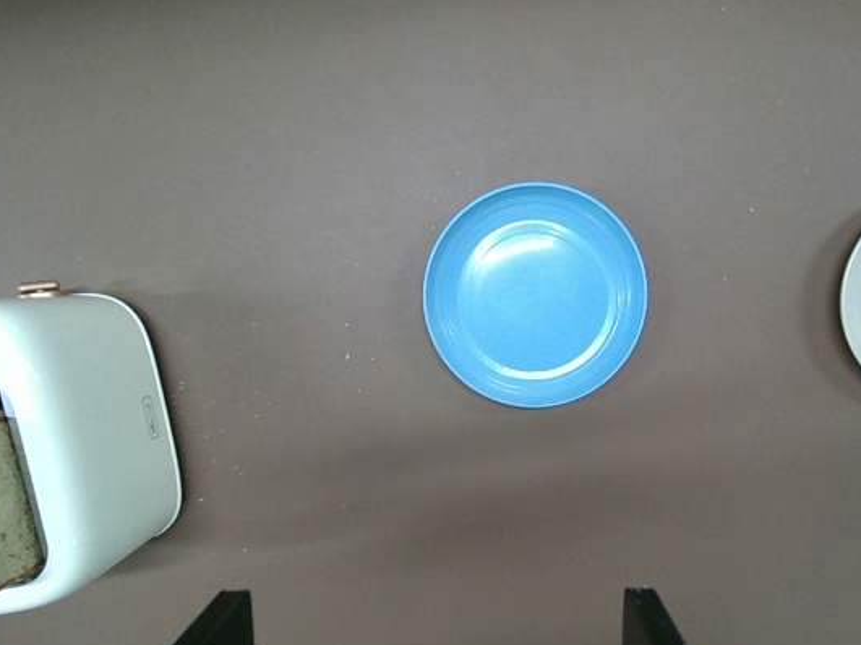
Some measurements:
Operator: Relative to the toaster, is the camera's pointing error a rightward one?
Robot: yes
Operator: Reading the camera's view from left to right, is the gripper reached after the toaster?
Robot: yes
